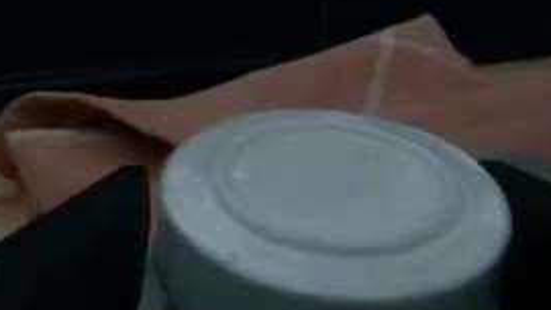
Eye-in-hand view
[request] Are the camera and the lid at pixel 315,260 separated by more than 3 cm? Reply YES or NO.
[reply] YES
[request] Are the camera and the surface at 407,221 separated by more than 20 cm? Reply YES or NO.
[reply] NO
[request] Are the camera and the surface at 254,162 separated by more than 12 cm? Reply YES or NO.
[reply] NO
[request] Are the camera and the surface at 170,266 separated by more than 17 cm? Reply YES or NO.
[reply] NO
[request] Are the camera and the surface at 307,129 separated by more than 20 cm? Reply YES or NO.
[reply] NO
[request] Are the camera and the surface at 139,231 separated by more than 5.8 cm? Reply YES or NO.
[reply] YES
